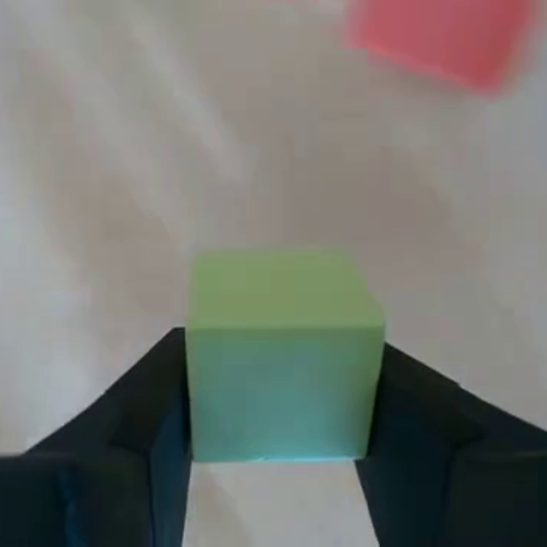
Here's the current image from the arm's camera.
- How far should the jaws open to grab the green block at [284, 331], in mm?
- Just about 33 mm.
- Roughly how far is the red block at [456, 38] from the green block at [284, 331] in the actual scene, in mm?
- ~114 mm
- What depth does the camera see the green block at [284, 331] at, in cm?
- 8.2 cm from the camera.
